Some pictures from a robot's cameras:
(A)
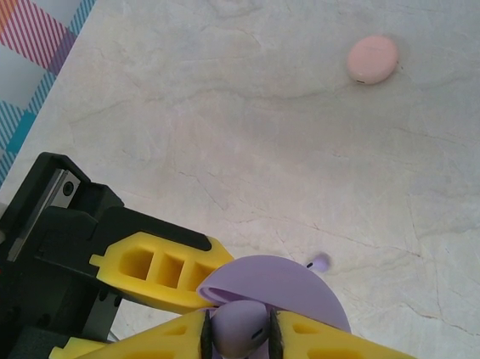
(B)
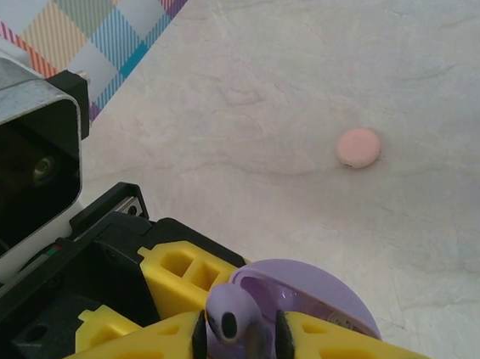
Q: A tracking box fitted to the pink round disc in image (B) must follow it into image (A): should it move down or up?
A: up
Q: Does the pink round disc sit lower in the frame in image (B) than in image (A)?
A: yes
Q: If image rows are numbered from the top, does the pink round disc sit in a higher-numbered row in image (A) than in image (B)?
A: no
